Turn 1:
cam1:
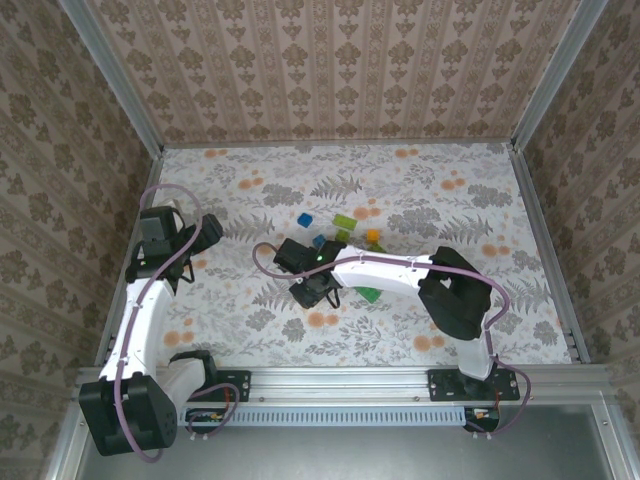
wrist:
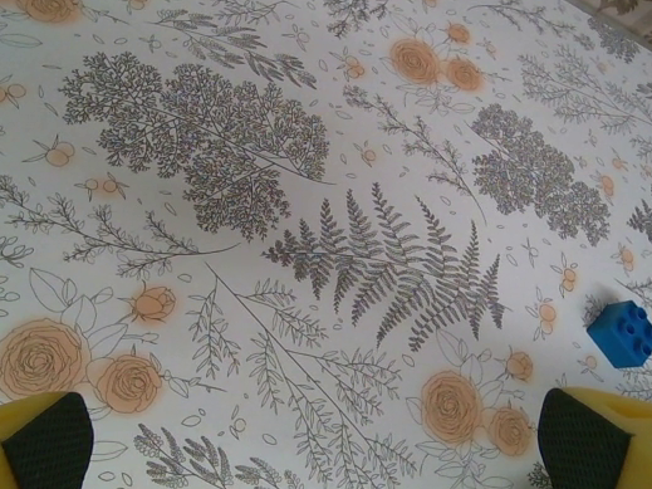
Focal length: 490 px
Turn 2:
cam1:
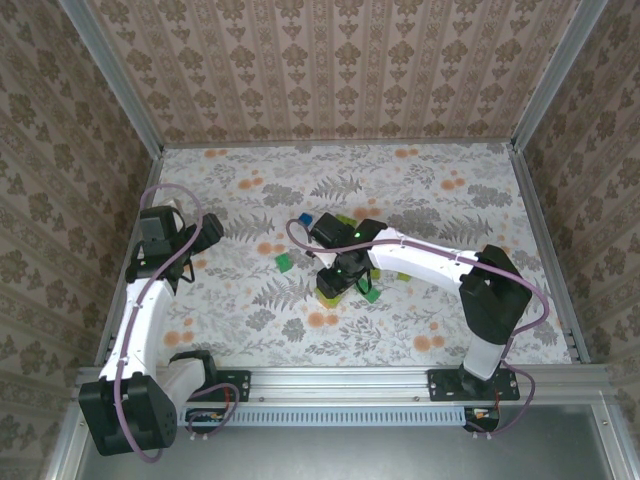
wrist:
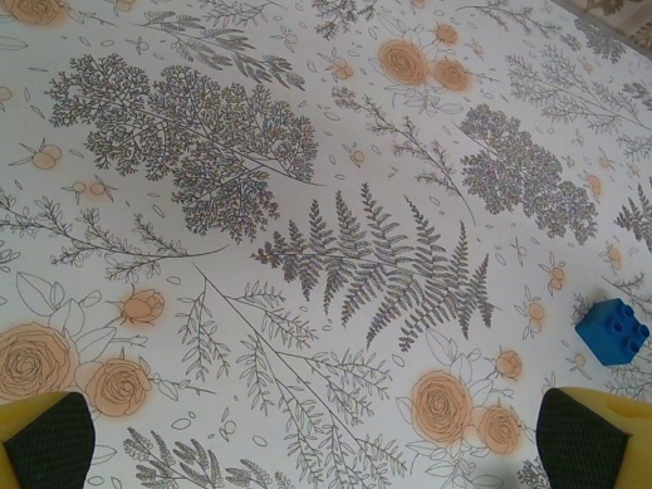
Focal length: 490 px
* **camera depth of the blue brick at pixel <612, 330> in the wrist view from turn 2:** 12.4 in
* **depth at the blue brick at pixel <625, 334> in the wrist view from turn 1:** 12.3 in
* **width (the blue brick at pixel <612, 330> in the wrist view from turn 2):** 1.4 in
